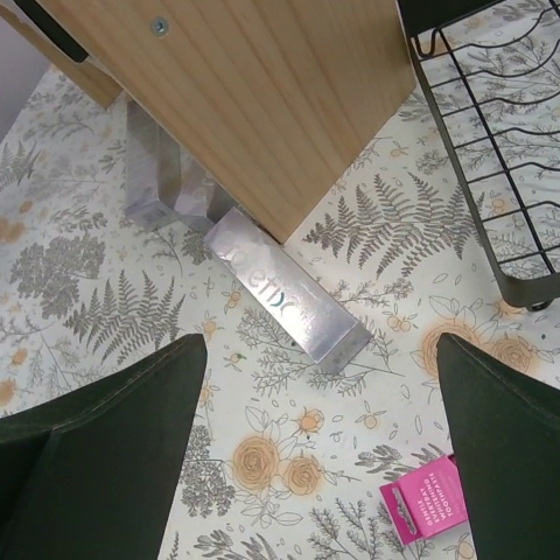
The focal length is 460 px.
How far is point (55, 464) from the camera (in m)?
0.068
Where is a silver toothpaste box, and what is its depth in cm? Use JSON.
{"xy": [331, 337], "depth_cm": 32.8}
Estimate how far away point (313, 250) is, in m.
0.408
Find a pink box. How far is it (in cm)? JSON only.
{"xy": [425, 502], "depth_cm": 27.1}
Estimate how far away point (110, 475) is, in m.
0.085
